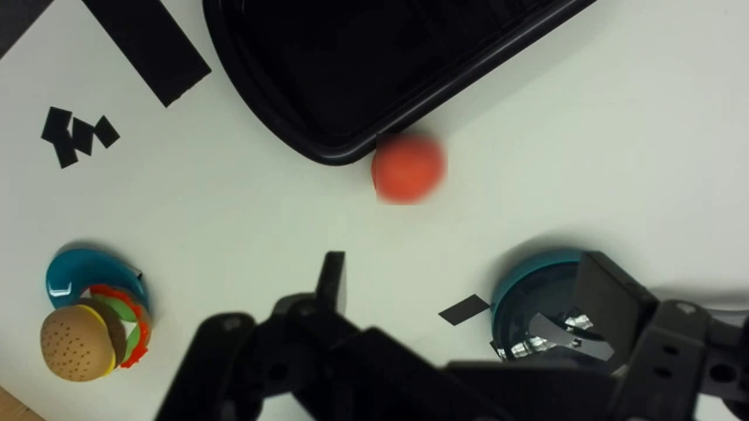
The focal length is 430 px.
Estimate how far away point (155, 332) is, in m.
0.42
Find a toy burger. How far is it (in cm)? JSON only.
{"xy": [79, 344], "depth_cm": 34.3}
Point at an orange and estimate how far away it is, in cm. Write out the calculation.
Location: (408, 170)
Edge pixels: (371, 168), (446, 168)
Size in pixels = 446 - 371 = 75 px
Physical size: about 5.2 cm
Depth = focal length * physical size / size in pixels = 430 * 5.2 / 75 = 29.8 cm
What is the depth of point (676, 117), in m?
0.29
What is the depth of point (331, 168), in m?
0.34
